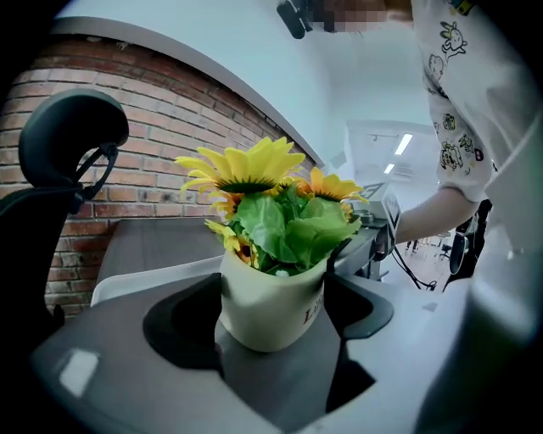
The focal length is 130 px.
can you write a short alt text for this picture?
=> a gripper's wide-angle view of yellow flowers in a pot on a dark table, with a person standing nearby.
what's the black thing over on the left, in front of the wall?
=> it looks like an office chair with a headrest.
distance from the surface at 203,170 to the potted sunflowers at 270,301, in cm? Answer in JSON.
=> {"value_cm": 9.2}
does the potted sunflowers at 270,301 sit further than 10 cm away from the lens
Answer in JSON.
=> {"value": false}
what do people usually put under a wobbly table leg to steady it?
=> a folded bit of paper or card
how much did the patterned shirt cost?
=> i can't tell the price of the shirt from a photo.
